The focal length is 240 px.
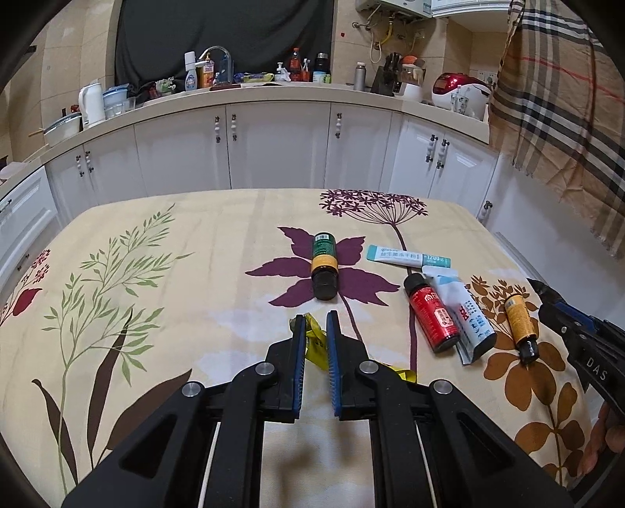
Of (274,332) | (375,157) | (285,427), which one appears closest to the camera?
(285,427)

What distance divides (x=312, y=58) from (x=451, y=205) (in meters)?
1.429

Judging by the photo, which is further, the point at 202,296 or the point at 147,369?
the point at 202,296

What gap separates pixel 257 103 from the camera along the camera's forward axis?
784 millimetres

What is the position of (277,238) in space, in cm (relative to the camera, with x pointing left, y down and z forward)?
(4.2, -2.6, 25.6)

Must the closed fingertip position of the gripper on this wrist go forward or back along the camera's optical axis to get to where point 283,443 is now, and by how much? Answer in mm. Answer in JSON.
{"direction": "back", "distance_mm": 22}

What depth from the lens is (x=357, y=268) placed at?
22.8 centimetres

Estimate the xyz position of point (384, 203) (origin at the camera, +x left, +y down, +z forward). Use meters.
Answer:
(-0.101, -0.087, 0.334)

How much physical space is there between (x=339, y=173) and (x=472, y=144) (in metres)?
0.634

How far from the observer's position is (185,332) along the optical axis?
159mm

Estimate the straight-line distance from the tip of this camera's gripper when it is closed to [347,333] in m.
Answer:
0.050

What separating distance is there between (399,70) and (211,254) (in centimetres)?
142.7

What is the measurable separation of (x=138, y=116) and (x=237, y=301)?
3.425 feet

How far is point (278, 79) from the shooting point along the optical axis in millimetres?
1146

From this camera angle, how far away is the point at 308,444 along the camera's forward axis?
11.0 cm

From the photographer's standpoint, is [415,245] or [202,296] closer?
[202,296]

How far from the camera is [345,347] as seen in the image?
92 millimetres

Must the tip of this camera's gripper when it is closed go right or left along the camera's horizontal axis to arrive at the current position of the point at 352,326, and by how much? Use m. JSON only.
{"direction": "right", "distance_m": 0.028}

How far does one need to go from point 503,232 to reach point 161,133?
1.296m

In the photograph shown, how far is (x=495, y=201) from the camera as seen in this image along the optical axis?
0.543m

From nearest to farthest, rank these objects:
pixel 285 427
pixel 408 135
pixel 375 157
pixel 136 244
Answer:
pixel 285 427
pixel 136 244
pixel 408 135
pixel 375 157

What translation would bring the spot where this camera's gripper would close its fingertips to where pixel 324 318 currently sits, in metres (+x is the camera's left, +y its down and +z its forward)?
(-0.007, 0.008, 0.050)

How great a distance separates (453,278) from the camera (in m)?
0.185

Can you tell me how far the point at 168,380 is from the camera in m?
0.127

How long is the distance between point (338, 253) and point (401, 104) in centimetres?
100.2

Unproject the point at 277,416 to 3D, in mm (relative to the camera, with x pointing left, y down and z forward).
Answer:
(12, 49, 64)

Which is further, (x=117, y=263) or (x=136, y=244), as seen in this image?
(x=136, y=244)
